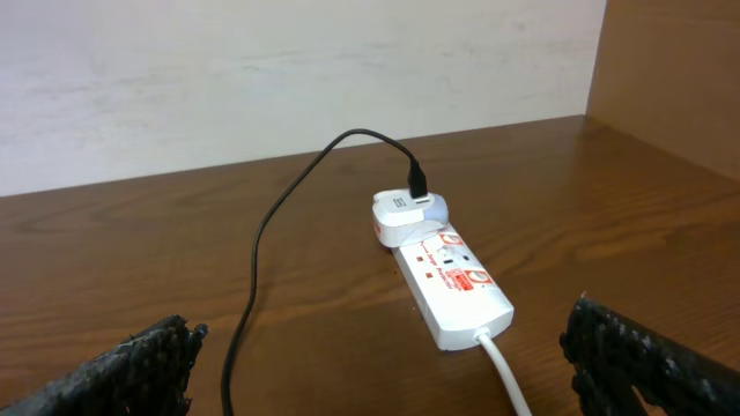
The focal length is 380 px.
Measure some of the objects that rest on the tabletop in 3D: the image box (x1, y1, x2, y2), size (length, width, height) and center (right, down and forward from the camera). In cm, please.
white power strip: [392, 225, 513, 350], [10.4, 6.4, 3.0], [6.5, 6.8, 31.5] cm

